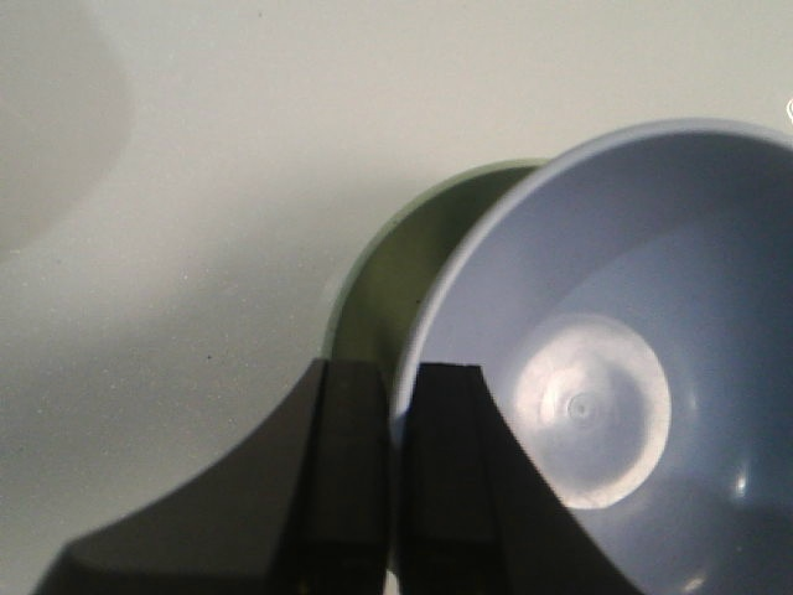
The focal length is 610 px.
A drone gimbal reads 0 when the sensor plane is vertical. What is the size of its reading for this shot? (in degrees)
81

